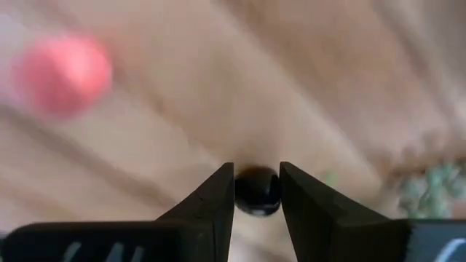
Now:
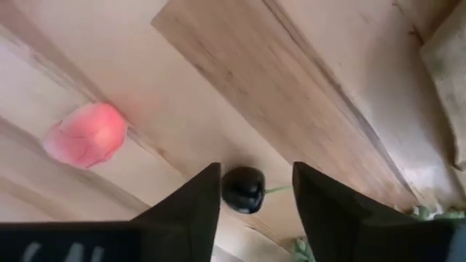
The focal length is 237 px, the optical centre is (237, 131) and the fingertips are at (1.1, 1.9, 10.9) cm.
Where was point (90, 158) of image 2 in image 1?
[63, 105]
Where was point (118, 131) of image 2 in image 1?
[98, 71]
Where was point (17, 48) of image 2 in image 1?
out of view
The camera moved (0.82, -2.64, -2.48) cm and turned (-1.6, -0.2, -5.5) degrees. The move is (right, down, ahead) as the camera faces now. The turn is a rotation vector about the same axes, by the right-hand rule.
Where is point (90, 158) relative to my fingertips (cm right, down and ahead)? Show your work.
Match in image 1: (63, 105)
Lens distortion: small
With the camera's turn undone = (63, 105) rotated by (1.6, 0.2, 5.5) degrees = (67, 82)
Parallax in y = 82 - 158 = -76 px
Pixels from centre = 82 - 131 = -49 px
Depth = (focal length * move down - pixels from centre * move ahead) / parallax = (237 * (-2.64) - (-49) * (-2.48)) / (-76) = (-625.68 - 121.52) / (-76) = -747.2 / (-76) = 9.8 cm
Right of the camera = (x - centre x) * depth / focal length = (90 - 237) * 9.8 / 237 = -6.1 cm
Down from the camera = (y - centre y) * depth / focal length = (158 - 131) * 9.8 / 237 = 1.1 cm
From the fingertips = (right, down, depth) - fingertips = (-6.1, 1.1, 9.8) - (1.1, 1.9, 10.9) = (-7.2, -0.8, -1.1) cm
If I closed now, would that point be between the fingertips? no
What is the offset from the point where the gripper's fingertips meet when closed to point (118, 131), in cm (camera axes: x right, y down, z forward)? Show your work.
Match in image 1: (98, 71)
Lens distortion: small
With the camera's turn undone = (98, 71) rotated by (1.6, 0.2, 5.5) degrees = (105, 51)
Parallax in y = 51 - 131 = -80 px
Pixels from centre = 51 - 131 = -80 px
Depth = (focal length * move down - pixels from centre * move ahead) / parallax = (237 * (-2.64) - (-80) * (-2.48)) / (-80) = (-625.68 - 198.4) / (-80) = -824.08 / (-80) = 10.3 cm
Right of the camera = (x - centre x) * depth / focal length = (118 - 237) * 10.3 / 237 = -5.2 cm
Down from the camera = (y - centre y) * depth / focal length = (131 - 131) * 10.3 / 237 = 0.0 cm
From the fingertips = (right, down, depth) - fingertips = (-5.2, 0.0, 10.3) - (1.1, 1.9, 10.9) = (-6.3, -1.9, -0.6) cm
If I closed now, would that point be between the fingertips? no
